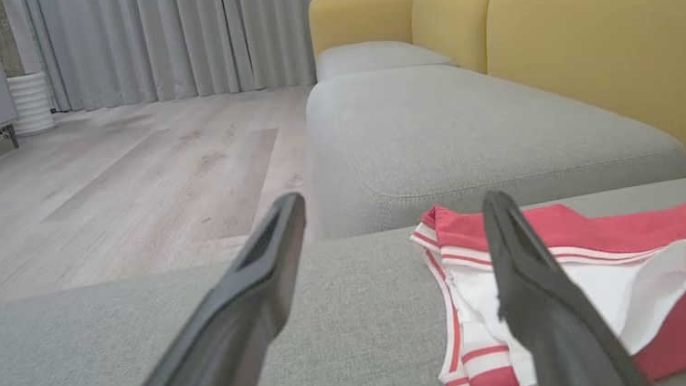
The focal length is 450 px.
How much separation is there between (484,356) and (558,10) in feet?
3.624

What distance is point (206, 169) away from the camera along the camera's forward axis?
1887 millimetres

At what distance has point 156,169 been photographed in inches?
77.43

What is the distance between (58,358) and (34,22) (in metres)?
3.902

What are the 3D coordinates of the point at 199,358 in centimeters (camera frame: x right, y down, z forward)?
(-2.0, 2.3, 6.6)

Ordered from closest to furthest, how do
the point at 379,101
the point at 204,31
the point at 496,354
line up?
the point at 496,354, the point at 379,101, the point at 204,31

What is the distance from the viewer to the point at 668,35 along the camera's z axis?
0.714 meters

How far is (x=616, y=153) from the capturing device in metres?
0.624

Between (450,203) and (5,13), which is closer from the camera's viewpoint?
(450,203)

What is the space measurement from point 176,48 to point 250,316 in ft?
12.502

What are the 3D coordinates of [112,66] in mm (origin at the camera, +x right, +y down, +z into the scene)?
(-1750, -974, 3518)

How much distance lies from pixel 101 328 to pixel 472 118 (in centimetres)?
64.0

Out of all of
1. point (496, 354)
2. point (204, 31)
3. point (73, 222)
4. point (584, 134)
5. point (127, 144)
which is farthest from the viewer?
point (204, 31)

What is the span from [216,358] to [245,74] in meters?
3.735

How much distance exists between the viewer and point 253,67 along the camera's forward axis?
11.737 feet

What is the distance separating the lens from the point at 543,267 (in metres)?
0.084

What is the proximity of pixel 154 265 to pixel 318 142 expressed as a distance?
0.530 m

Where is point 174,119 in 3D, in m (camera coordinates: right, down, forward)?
(-1.043, -0.467, 2.877)

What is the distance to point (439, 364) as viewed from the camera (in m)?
0.252

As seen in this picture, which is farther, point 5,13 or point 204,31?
point 204,31

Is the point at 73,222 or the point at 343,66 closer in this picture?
the point at 73,222

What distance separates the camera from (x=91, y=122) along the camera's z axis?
3094 mm

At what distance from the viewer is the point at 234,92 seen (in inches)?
142.84
